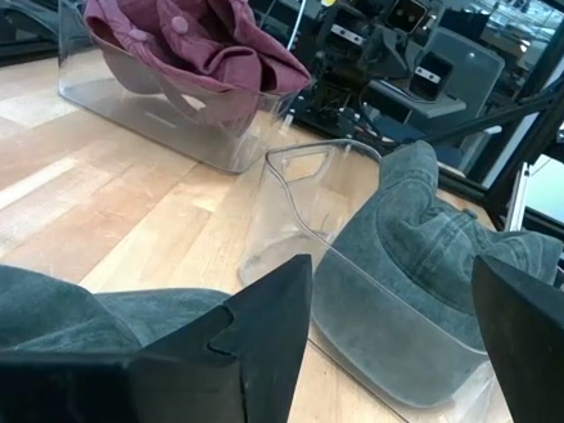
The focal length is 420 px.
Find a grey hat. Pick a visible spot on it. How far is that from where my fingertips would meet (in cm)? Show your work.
Where the fingertips would meet: pixel (384, 272), depth: about 11.0 cm
Grey hat: pixel (411, 239), depth: about 33.2 cm
Ahead = object depth - fingertip depth = 33.2 - 11.0 = 22.2 cm
Right of the fingertips: about 4.2 cm
Down from the fingertips: about 1.3 cm
Straight-line distance = sqrt(ahead^2 + right^2 + down^2) = sqrt(22.2^2 + 4.2^2 + 1.3^2) = 22.6 cm
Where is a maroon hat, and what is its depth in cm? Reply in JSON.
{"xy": [175, 19], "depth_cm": 43.4}
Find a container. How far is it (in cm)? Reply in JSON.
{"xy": [163, 107], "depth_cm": 46.8}
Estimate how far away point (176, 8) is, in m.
0.439
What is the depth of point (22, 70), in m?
0.500
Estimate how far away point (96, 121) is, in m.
0.473
